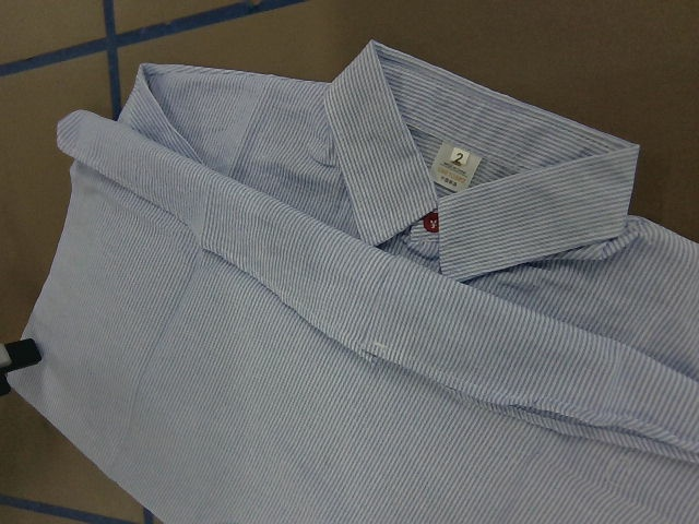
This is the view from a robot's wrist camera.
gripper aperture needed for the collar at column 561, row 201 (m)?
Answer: 0.095 meters.
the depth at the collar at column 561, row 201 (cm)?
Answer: 26.9 centimeters.
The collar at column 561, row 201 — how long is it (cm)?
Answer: 17.1 centimeters.
